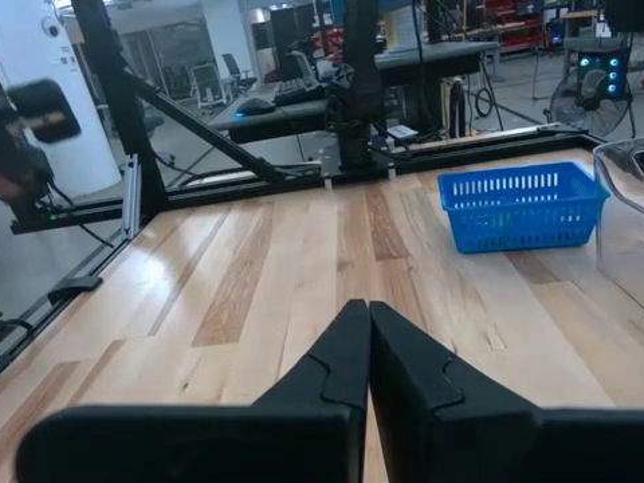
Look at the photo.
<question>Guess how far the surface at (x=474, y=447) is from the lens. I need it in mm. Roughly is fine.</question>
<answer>~45 mm.</answer>
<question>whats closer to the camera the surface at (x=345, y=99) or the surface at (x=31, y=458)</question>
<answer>The surface at (x=31, y=458).</answer>
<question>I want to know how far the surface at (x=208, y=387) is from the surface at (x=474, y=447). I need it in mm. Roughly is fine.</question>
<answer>~331 mm.</answer>
